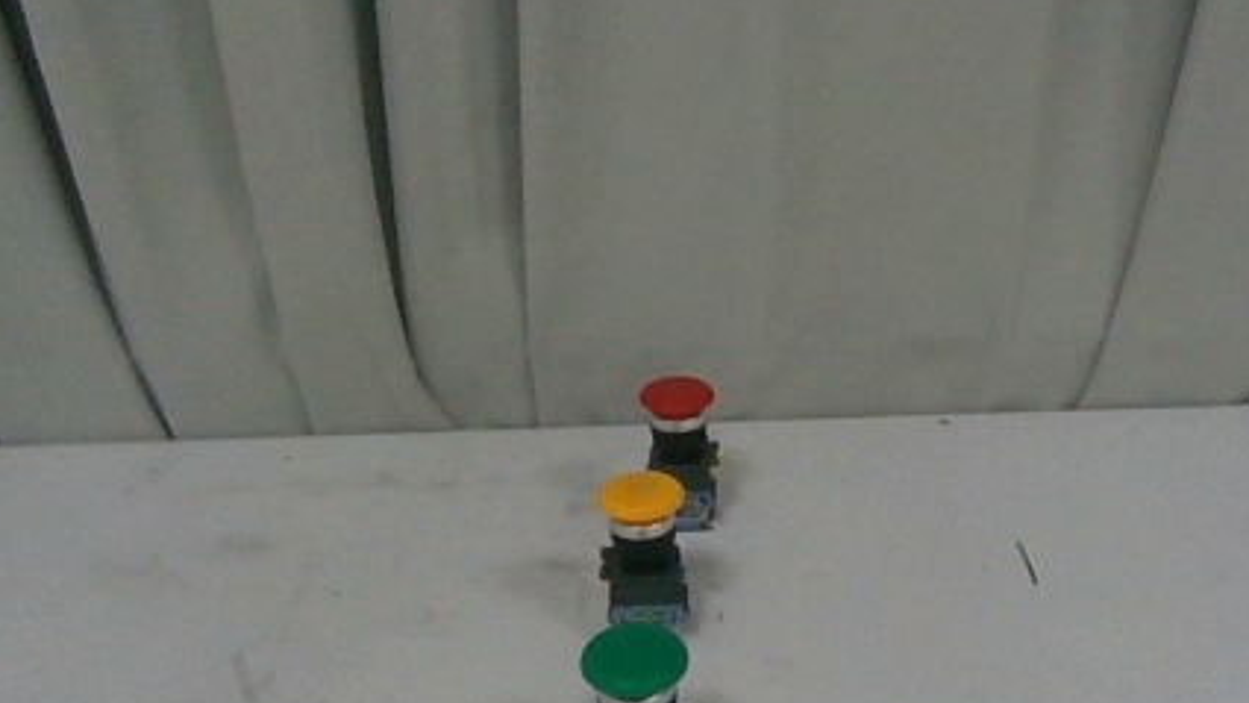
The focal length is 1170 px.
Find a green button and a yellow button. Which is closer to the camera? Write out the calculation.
Green button: at (630, 660), depth ≈ 41.8 cm
Yellow button: at (636, 498), depth ≈ 50.4 cm
Compare the depths: 41.8 < 50.4
Answer: green button
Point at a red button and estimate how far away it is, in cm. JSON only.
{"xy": [677, 395], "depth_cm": 59.1}
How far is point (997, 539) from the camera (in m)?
0.607
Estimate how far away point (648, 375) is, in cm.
70.2
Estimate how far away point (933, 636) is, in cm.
53.9
